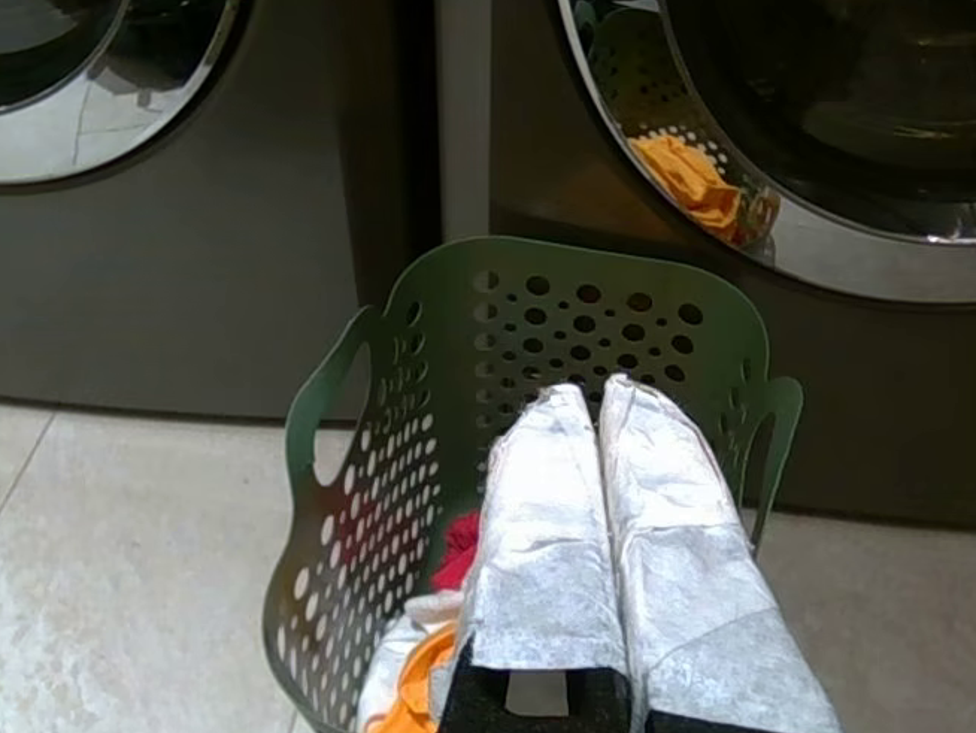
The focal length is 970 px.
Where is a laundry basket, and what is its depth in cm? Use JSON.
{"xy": [515, 315], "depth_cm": 77.5}
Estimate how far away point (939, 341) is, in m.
0.752
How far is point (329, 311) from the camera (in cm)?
86.0
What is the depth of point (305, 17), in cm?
64.9
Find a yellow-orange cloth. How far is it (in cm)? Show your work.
Position in the image: (681, 166)
Endpoints: (650, 136), (735, 225)
Size in pixels = sqrt((735 - 650)**2 + (225 - 136)**2) = 123 px
Actual size ~ 8.9 cm
Depth = focal length * actual size / size in pixels = 970 * 8.9 / 123 = 70.2 cm
